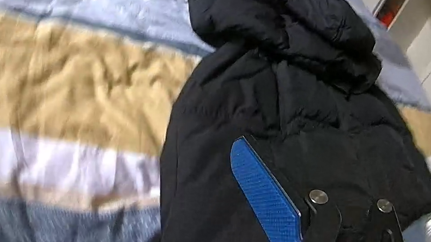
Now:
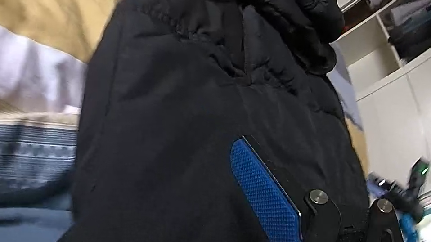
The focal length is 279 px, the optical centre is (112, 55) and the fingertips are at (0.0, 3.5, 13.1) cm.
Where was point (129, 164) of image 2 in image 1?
[193, 223]
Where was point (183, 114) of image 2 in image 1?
[225, 185]
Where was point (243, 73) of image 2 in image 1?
[277, 132]
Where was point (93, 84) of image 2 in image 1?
[165, 174]
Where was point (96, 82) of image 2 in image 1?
[166, 176]
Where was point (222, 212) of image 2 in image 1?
[258, 241]
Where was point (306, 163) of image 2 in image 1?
[341, 187]
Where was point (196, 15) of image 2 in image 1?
[232, 98]
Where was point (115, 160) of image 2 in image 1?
[185, 222]
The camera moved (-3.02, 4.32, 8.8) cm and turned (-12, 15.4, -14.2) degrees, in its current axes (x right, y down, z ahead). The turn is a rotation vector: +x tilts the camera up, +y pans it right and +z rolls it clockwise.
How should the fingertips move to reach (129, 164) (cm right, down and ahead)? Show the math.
In image 1: (193, 223)
Lens distortion: too large to triangulate
Depth by eye ≈ 14.7 cm
Right of the camera ≈ 1.0 cm
Down from the camera ≈ 6.1 cm
From the fingertips = (right, down, depth) - fingertips = (1.0, 6.1, 14.7) - (0.0, 3.5, 13.1) = (1.0, 2.6, 1.6) cm
Between the fingers? no
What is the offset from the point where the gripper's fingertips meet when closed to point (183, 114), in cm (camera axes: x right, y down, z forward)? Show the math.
In image 1: (225, 185)
Lens distortion: too large to triangulate
Depth by eye ≈ 17.4 cm
Right of the camera ≈ 4.6 cm
Down from the camera ≈ 3.9 cm
From the fingertips = (right, down, depth) - fingertips = (4.6, 3.9, 17.4) - (0.0, 3.5, 13.1) = (4.6, 0.4, 4.3) cm
Between the fingers? no
